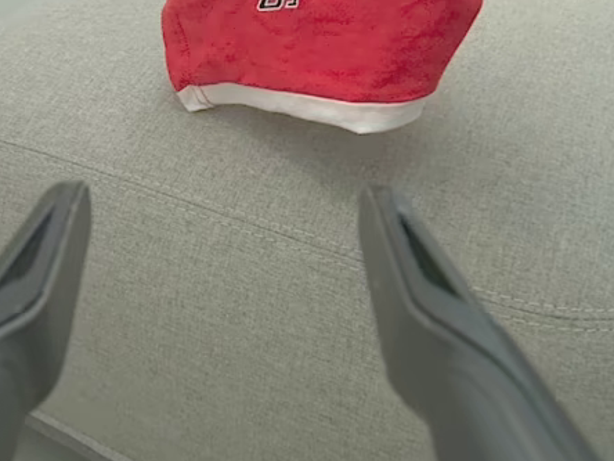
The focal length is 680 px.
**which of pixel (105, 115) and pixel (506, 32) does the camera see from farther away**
pixel (506, 32)

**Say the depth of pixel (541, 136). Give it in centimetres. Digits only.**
39

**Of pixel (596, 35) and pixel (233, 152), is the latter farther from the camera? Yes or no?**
no

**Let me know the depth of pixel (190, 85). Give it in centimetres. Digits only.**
38

